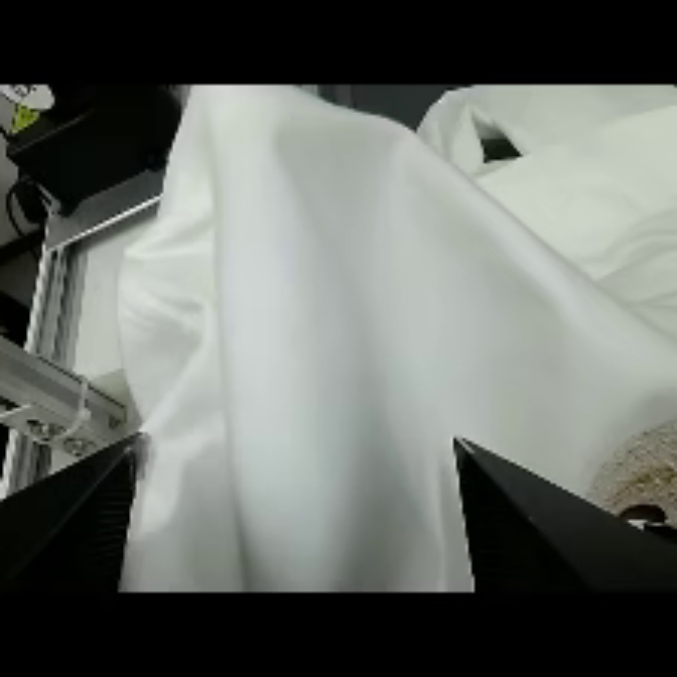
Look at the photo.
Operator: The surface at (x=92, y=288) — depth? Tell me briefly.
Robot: Maybe 24.2 inches.
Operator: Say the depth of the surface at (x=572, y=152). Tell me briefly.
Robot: That's 16.1 inches.
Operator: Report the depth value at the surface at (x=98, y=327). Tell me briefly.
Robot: 23.0 inches or so.
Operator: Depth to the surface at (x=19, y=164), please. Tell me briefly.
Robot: About 23.9 inches from the camera.
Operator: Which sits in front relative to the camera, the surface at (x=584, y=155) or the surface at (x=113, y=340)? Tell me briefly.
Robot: The nearer one is the surface at (x=584, y=155).
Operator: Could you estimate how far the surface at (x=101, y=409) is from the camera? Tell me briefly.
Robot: 19.7 inches or so.
